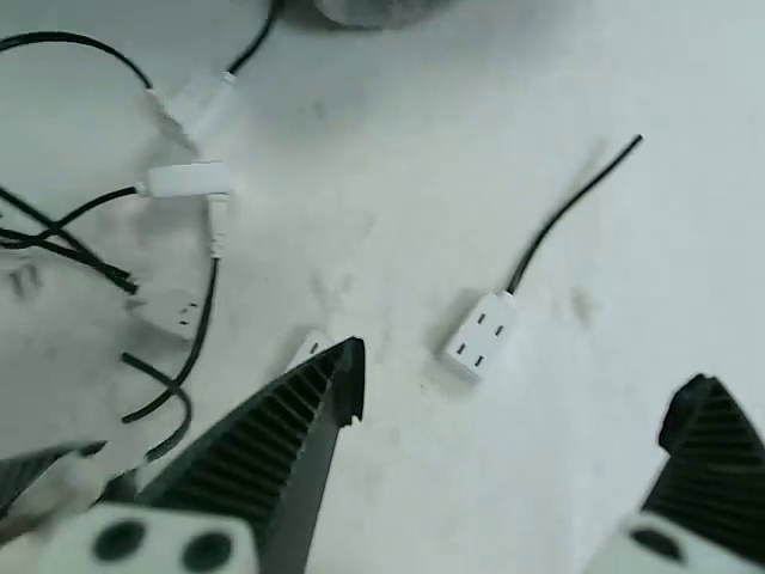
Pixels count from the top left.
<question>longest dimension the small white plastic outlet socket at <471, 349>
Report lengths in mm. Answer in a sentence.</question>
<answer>The span of the small white plastic outlet socket at <471, 349> along its longest direction is 54 millimeters.</answer>
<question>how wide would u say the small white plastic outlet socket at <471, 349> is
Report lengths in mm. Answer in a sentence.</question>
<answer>The estimated width of the small white plastic outlet socket at <471, 349> is 25 millimeters.</answer>
